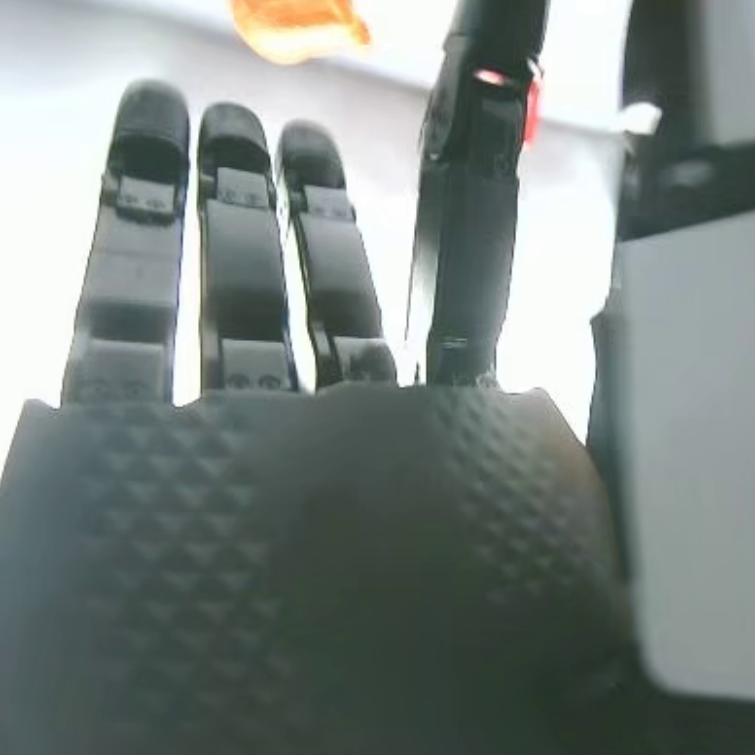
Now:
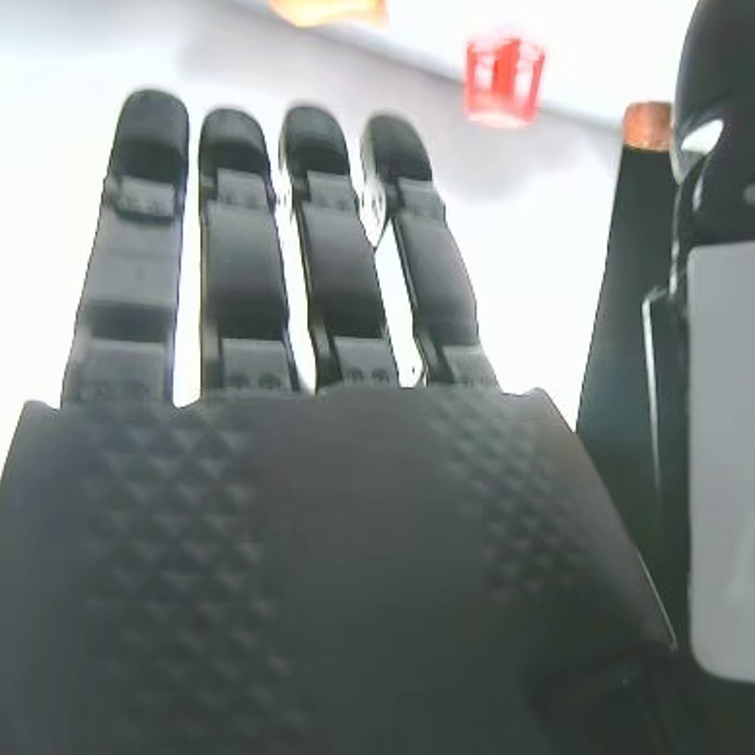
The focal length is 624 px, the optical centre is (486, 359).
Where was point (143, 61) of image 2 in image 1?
[112, 103]
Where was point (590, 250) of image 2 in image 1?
[597, 259]
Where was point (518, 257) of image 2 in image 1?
[523, 274]
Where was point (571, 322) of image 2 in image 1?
[580, 334]
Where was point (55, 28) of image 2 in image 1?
[14, 76]
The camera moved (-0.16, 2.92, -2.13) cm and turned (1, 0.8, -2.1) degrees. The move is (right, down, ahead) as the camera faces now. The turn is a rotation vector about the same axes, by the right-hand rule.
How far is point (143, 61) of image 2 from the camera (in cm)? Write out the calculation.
Same point in image 1: (112, 103)
Lens distortion: too large to triangulate
Estimated depth ~ 30.5 cm
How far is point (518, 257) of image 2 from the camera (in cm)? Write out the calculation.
Same point in image 1: (523, 274)
Lens distortion: small
Corrected for the turn = (523, 274) rotated by (-1, -0.8, 2.1) degrees = (517, 286)
Disparity in y = 286 - 257 = 29 px
Pixels from centre = 286 - 359 = -73 px
Depth = (focal length * move down - pixels from centre * move ahead) / disparity = (624 * 2.92 - (-73) * (-2.13)) / 29 = (1822.08 - 155.49) / 29 = 1666.59 / 29 = 57.5 cm
